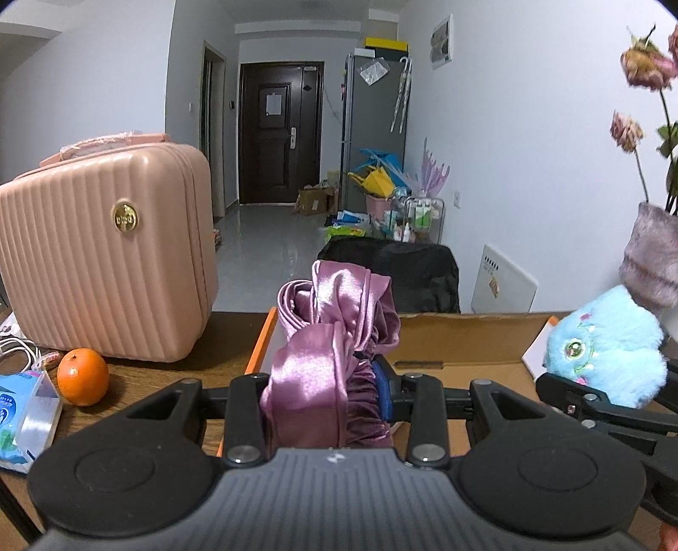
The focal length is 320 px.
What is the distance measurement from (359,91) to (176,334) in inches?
108.59

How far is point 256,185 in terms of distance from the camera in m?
4.437

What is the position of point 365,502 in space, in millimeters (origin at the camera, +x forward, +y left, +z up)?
(46, -5, -38)

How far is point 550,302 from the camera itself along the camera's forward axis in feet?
2.966

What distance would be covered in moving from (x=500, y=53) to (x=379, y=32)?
7.794 ft

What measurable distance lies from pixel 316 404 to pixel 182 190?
0.262 meters

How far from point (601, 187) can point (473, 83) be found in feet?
3.372

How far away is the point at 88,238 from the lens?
237 mm

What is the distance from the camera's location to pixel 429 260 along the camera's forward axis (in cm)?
108.3

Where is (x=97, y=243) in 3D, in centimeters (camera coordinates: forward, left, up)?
(24.1, 23.2, 3.9)

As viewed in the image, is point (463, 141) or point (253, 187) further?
point (253, 187)

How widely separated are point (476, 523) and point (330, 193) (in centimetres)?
417.5

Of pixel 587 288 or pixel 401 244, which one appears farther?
pixel 401 244

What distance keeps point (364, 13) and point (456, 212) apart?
3.065m

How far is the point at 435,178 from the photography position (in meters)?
1.957

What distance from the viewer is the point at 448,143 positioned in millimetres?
1729

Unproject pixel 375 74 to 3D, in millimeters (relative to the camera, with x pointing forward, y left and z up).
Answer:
(2335, -332, 1839)

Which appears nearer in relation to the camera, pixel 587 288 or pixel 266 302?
pixel 587 288

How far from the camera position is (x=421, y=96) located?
211.0cm

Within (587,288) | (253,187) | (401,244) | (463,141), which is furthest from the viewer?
(253,187)

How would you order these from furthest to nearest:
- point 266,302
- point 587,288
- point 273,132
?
1. point 273,132
2. point 266,302
3. point 587,288

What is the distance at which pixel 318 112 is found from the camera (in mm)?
4042

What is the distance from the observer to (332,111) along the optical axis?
403.2 cm
